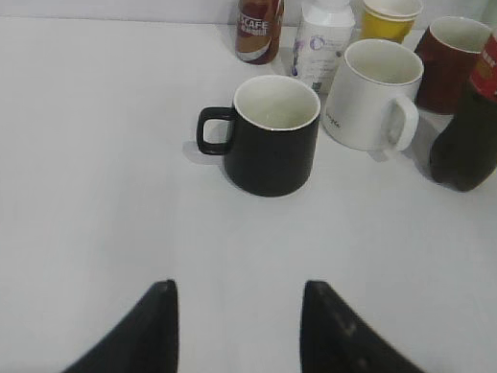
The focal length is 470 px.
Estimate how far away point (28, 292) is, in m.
0.378
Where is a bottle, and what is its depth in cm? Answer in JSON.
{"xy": [260, 6], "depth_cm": 55.5}
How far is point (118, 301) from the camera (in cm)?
37.7
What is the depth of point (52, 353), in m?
0.347
